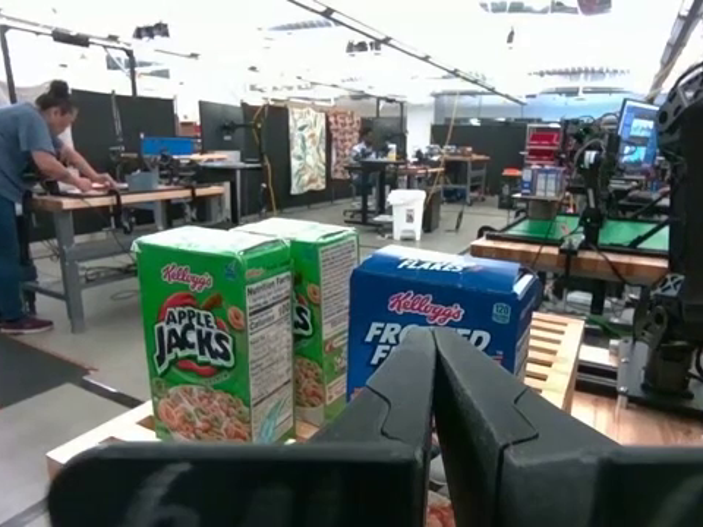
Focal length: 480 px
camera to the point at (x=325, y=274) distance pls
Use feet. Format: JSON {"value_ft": 0.9}
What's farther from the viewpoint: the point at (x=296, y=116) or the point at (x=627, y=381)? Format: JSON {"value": "point at (x=296, y=116)"}
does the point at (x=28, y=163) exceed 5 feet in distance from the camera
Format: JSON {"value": true}
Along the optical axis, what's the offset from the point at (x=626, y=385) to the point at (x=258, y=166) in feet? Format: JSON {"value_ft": 14.0}
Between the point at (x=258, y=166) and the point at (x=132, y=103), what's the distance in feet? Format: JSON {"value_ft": 4.5}
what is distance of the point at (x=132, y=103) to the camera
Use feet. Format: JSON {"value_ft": 16.0}
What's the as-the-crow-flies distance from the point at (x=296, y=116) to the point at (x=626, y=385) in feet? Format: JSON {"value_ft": 16.9}
